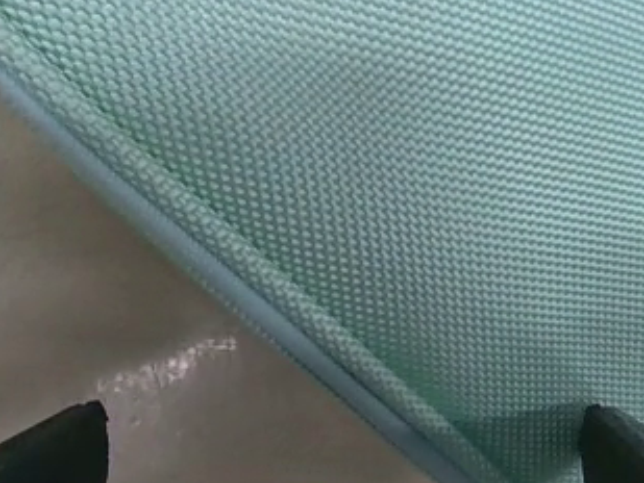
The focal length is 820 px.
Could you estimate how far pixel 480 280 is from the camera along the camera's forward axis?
0.448ft

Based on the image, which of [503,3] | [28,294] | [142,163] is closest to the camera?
[142,163]

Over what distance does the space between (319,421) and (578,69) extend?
0.130 m

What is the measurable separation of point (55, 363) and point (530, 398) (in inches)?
4.54

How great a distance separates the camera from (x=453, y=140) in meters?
0.131

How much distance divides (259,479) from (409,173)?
0.418ft

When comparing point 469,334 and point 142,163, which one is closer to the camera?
point 142,163

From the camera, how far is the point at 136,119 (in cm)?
11.2

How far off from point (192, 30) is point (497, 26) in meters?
0.050

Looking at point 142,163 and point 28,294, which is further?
point 28,294

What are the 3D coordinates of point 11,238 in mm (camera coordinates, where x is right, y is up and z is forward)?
(-71, 0, 192)

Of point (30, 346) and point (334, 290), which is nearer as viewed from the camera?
point (334, 290)

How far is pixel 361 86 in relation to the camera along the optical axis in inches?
4.87

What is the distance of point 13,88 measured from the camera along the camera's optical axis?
0.106 metres

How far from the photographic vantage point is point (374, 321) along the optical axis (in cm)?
13.1

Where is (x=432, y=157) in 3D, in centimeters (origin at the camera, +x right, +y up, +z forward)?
(1.8, 1.3, 13.0)

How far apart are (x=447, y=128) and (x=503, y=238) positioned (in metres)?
0.022

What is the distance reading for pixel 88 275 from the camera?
0.655 ft

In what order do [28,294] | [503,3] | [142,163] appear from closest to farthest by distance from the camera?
[142,163] < [503,3] < [28,294]

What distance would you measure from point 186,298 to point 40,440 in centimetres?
8.8

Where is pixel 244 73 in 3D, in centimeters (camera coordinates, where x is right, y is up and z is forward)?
(-1.1, 2.3, 11.7)

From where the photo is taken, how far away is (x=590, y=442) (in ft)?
0.448

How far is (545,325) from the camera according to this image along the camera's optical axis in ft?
0.470
